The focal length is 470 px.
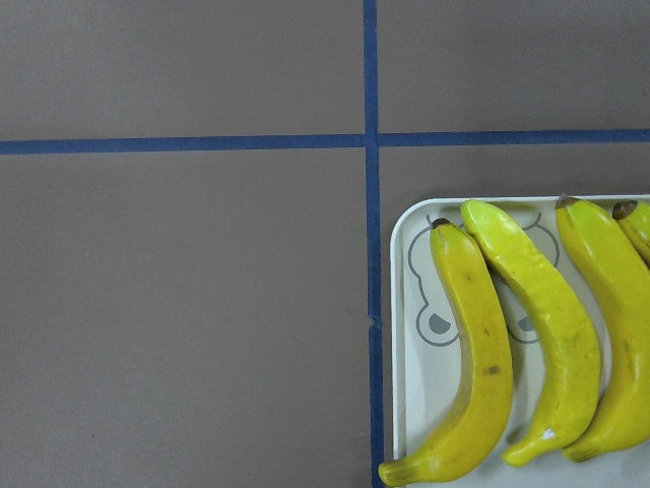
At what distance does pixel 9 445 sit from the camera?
358mm

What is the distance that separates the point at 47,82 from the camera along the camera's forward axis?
13.66 inches

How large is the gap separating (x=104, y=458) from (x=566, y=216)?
0.385 metres

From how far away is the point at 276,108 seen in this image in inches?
13.77

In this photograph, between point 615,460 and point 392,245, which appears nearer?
point 392,245

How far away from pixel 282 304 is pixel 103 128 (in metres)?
0.186

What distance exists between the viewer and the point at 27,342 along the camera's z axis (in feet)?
1.165

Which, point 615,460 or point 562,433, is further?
point 615,460

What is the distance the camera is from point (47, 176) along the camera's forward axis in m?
0.350

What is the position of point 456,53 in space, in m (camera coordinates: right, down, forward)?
(0.097, -0.143, 0.349)

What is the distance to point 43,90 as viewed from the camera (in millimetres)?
347

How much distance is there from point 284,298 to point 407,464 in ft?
0.486

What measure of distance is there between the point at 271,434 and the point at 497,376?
172 mm

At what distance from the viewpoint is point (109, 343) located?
0.356 metres

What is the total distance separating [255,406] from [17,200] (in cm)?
23.5

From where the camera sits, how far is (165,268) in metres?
0.354

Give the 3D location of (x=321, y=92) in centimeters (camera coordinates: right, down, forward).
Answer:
(-0.3, -11.4, 34.9)

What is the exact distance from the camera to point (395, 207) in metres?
0.355

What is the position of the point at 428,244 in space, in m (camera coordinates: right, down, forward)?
(0.077, -0.002, 0.355)

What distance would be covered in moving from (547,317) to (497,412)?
75 millimetres

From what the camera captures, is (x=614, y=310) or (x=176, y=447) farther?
(x=176, y=447)
